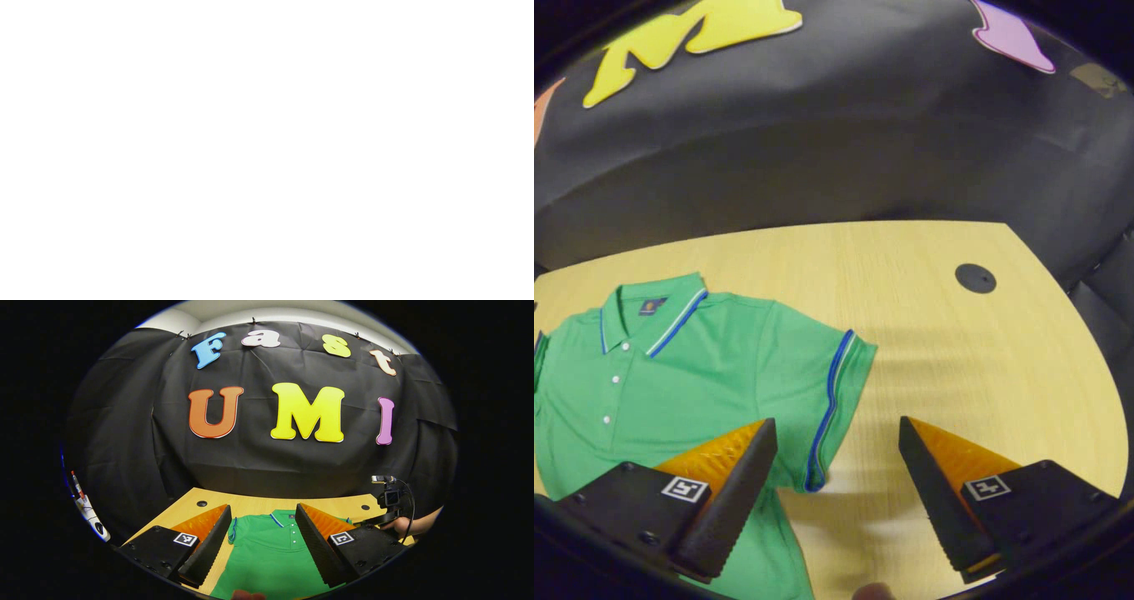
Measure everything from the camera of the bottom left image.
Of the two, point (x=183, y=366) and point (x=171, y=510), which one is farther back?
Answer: point (x=183, y=366)
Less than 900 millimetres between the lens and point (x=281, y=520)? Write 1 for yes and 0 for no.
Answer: 1
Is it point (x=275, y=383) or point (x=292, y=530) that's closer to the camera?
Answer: point (x=292, y=530)
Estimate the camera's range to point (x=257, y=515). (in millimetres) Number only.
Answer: 497
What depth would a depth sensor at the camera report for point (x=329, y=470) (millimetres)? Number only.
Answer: 595
